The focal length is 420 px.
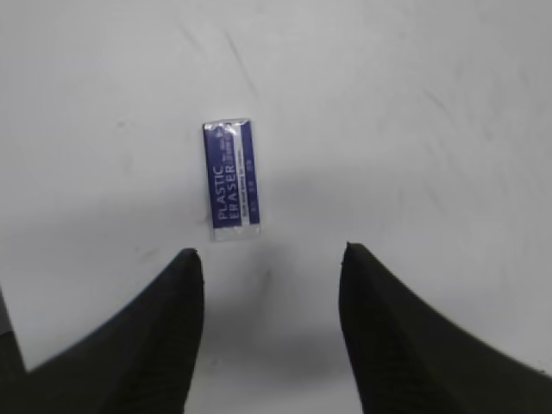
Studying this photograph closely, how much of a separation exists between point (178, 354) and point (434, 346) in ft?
0.174

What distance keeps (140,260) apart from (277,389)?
8.7 cm

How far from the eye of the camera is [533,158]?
19.1 cm

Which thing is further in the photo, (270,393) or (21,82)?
(270,393)

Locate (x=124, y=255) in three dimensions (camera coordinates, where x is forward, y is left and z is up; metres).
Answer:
(0.187, 0.067, -0.029)

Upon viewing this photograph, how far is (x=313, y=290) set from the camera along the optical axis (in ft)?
0.635

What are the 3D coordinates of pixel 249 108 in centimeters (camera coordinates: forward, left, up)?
(18.2, 1.2, 3.6)

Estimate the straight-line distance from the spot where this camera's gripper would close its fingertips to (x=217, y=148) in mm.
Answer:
72

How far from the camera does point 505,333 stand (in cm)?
20.2

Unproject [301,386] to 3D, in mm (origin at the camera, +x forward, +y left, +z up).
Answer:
(199, -11, -92)

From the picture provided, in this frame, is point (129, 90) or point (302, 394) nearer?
point (129, 90)

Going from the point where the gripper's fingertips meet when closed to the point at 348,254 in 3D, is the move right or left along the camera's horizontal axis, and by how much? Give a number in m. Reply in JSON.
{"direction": "right", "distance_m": 0.020}

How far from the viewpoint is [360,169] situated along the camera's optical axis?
0.616 feet

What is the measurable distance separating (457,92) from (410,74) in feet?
0.073

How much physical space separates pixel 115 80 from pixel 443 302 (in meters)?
0.176

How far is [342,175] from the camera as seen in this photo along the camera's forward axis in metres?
0.188

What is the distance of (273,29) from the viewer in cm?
17.8

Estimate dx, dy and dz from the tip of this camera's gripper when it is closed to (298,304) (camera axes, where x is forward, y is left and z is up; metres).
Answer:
(0.073, -0.011, -0.026)

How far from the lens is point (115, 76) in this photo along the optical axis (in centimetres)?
17.7

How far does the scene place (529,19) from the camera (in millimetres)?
183

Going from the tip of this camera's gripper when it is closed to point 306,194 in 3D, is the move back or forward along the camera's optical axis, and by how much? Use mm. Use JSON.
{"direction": "forward", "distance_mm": 67}

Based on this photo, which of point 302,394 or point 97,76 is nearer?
point 97,76

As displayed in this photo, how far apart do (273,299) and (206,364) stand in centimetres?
4.3

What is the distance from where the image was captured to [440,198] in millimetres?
191

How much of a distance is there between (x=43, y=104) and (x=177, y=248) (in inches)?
3.21
